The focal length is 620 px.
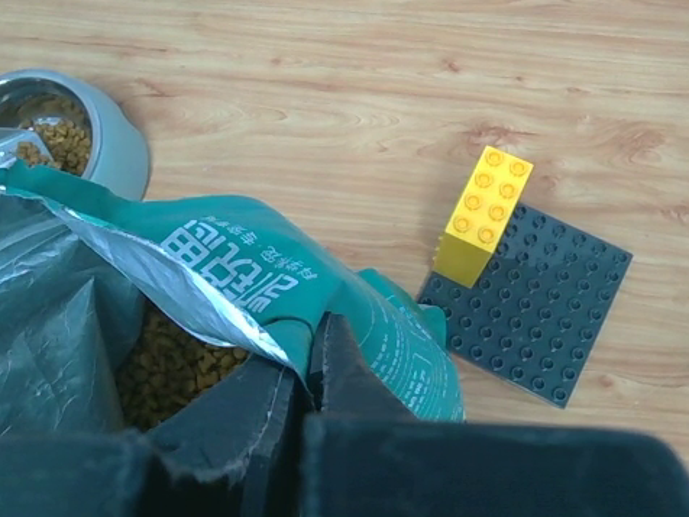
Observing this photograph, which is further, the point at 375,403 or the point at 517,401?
the point at 517,401

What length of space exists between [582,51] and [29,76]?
453 millimetres

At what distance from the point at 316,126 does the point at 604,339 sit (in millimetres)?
281

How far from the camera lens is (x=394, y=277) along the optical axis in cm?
48.6

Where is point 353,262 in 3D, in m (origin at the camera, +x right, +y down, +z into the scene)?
(0.007, 0.003, 0.491)

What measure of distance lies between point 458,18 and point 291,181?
0.669 feet

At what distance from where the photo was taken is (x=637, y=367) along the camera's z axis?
457mm

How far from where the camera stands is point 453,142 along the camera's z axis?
1.670 ft

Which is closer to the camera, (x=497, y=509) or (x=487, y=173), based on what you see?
(x=497, y=509)

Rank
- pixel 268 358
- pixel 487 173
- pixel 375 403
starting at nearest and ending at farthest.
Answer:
pixel 375 403 < pixel 268 358 < pixel 487 173

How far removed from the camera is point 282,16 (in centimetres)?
54.8

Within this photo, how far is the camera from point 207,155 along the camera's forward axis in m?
0.52

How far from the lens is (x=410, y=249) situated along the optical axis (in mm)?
490

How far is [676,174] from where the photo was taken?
49.0 cm

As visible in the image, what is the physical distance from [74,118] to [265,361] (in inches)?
18.38

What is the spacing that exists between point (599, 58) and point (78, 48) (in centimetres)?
45.6

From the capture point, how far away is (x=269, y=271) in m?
0.13

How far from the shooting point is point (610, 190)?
0.49m

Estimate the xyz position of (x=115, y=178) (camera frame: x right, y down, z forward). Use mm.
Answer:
(-179, -62, 479)

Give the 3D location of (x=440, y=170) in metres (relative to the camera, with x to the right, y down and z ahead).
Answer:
(0.077, -0.072, 0.504)

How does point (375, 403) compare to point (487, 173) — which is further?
point (487, 173)

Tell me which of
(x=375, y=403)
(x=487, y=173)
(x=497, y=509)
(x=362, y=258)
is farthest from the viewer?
(x=362, y=258)

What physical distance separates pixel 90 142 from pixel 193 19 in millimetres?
150
